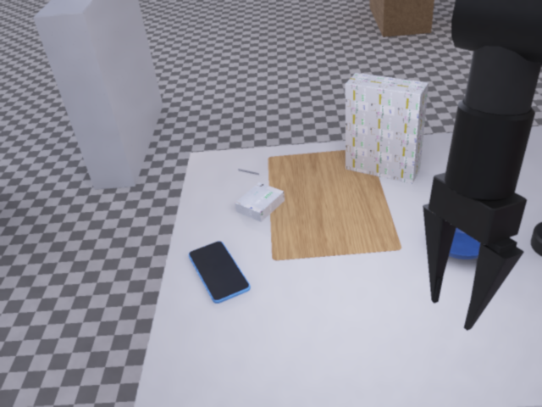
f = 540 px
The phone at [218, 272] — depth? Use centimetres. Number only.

99.6

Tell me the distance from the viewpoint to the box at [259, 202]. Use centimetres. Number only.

112.6

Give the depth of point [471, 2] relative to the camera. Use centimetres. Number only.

38.2

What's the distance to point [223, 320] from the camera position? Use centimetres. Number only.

91.6

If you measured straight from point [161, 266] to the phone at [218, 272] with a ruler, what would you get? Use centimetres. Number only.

97.3

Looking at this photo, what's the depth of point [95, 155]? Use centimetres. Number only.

223.4

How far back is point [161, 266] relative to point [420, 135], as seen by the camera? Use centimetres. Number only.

79.1

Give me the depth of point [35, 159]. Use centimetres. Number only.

259.5

